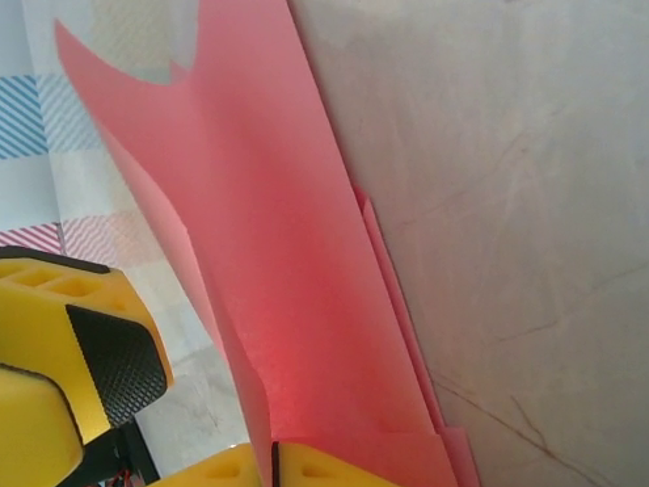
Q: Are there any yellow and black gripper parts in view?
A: Yes, there are
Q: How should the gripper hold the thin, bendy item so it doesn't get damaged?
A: Gently, without creasing or tearing it
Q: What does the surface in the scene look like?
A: It is a pale, greyish surface with faint brownish veins, next to a patterned area of coloured squares and stripes.
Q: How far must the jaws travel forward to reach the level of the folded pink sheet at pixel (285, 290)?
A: roughly 2.5 cm
